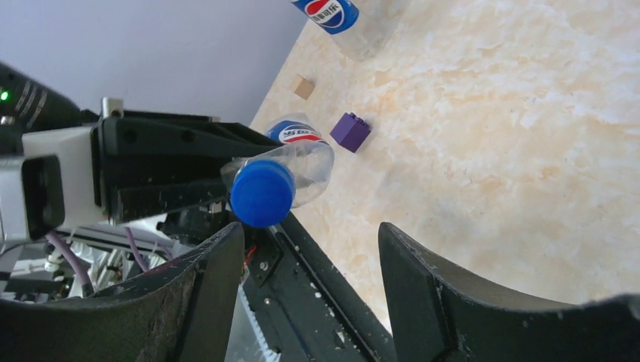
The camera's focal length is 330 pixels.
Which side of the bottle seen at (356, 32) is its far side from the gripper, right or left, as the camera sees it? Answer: right
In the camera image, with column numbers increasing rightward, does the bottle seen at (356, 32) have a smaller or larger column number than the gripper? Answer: larger
